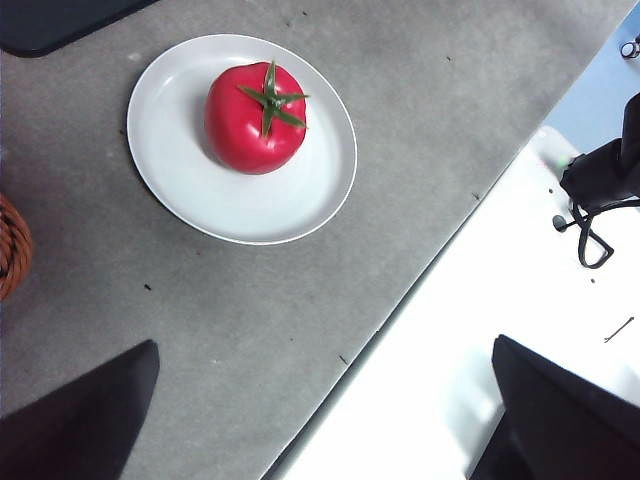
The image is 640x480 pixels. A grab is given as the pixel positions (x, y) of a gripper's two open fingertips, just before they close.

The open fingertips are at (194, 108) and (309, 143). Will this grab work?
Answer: Yes

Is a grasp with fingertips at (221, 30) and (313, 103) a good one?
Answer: No

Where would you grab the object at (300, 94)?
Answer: [[197, 93], [309, 146]]

